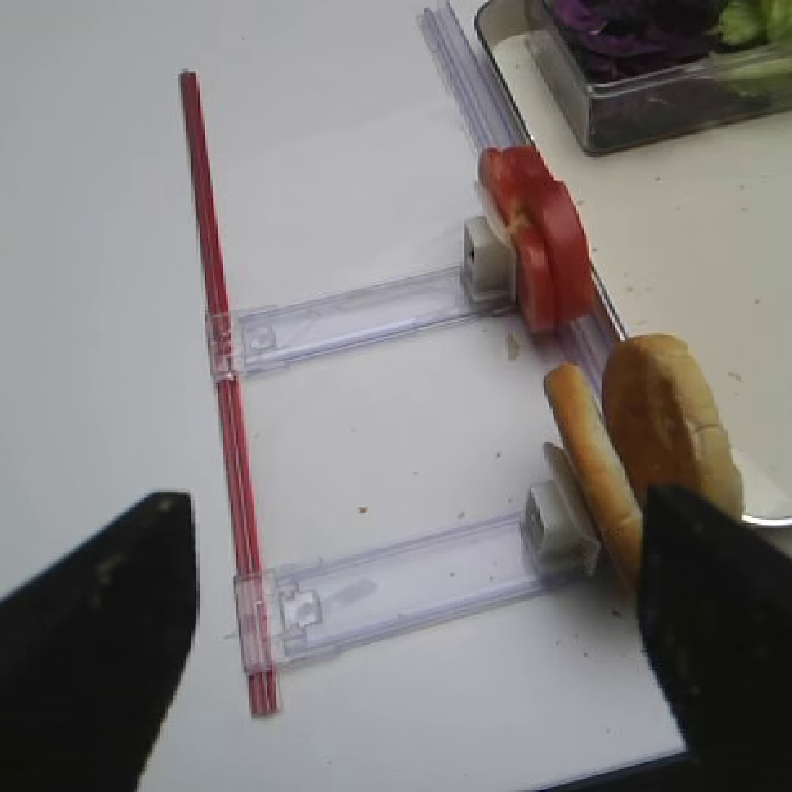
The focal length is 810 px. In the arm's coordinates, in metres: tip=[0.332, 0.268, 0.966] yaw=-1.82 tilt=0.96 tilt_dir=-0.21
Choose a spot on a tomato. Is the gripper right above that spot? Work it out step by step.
Tomato: pixel (533, 271)
Where the gripper would land: (442, 753)
Offset right in the picture: about 0.045 m
Offset up in the picture: about 0.177 m
Picture right, in the arm's axes = (cos(yaw), sin(yaw)) = (cos(-1.82), sin(-1.82)) = (-0.247, -0.969)
Picture up, in the arm's axes = (-sin(yaw), cos(yaw)) = (0.969, -0.247)
Move = offset right * picture right + offset up * picture up = 0.045 * (-0.247, -0.969) + 0.177 * (0.969, -0.247) = (0.160, -0.087) m
Goal = tip + move = (0.332, 0.268) + (0.160, -0.087) = (0.492, 0.181) m
Distance to move = sqrt(0.160^2 + (-0.087)^2) = 0.182 m
Lined up (within 0.02 m)? 0.182 >= 0.02, so no
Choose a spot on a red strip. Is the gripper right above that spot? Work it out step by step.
Red strip: pixel (230, 391)
Where the gripper would land: (442, 753)
Offset right in the picture: about -0.098 m
Offset up in the picture: about 0.160 m
Picture right, in the arm's axes = (cos(yaw), sin(yaw)) = (cos(-1.82), sin(-1.82)) = (-0.247, -0.969)
Picture up, in the arm's axes = (-sin(yaw), cos(yaw)) = (0.969, -0.247)
Move = offset right * picture right + offset up * picture up = -0.098 * (-0.247, -0.969) + 0.160 * (0.969, -0.247) = (0.179, 0.055) m
Goal = tip + move = (0.332, 0.268) + (0.179, 0.055) = (0.511, 0.323) m
Distance to move = sqrt(0.179^2 + 0.055^2) = 0.187 m
Lined up (within 0.02 m)? 0.187 >= 0.02, so no
